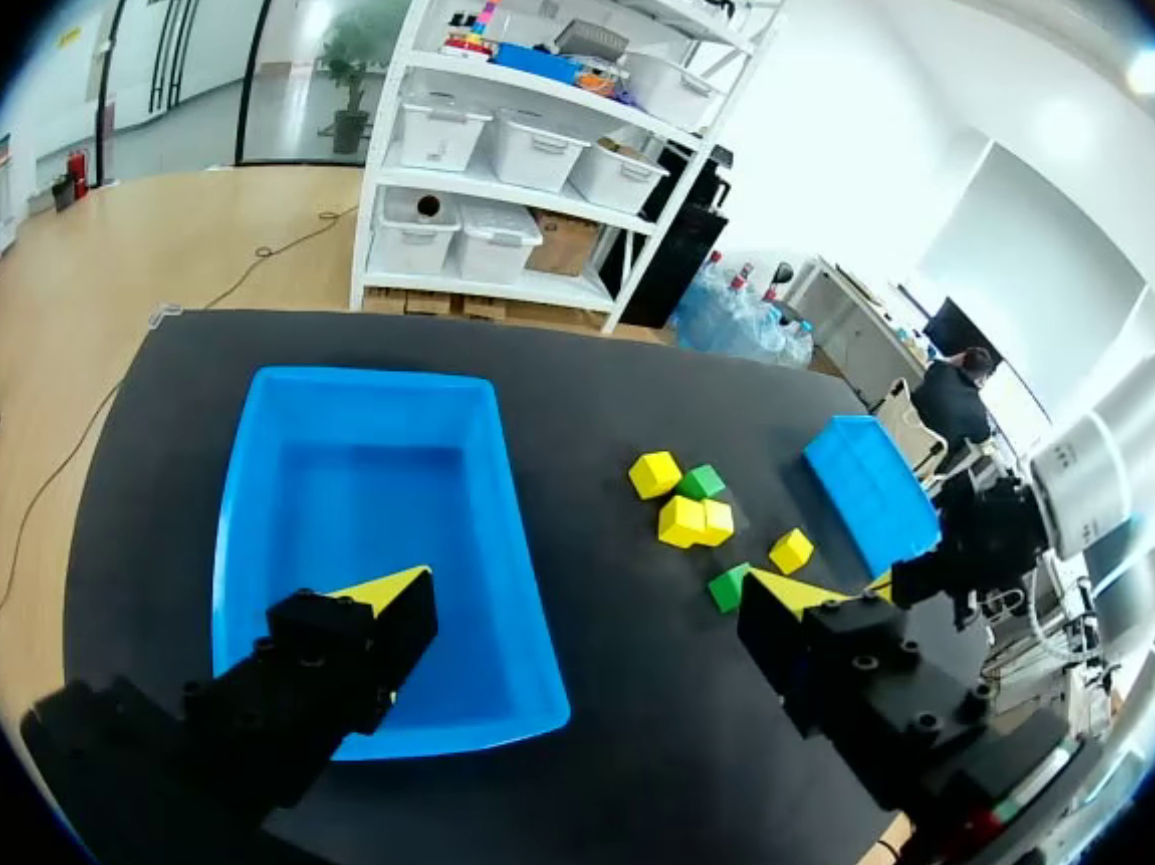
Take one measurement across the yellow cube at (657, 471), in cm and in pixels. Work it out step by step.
Actual size ≈ 4.4 cm
Endpoints: (633, 484), (676, 462)
Size in pixels = √((676 - 633)² + (484 - 462)²) = 48 px
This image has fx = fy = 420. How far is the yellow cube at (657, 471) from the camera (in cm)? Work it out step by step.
Distance = focal length · actual size / size in pixels = 420 · 4.4 / 48 = 38.5 cm
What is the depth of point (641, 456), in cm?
40.9
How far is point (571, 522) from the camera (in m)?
0.33
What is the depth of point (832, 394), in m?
0.76
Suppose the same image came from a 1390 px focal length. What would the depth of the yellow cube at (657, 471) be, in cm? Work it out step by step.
Distance = focal length · actual size / size in pixels = 1390 · 4.4 / 48 = 127.4 cm
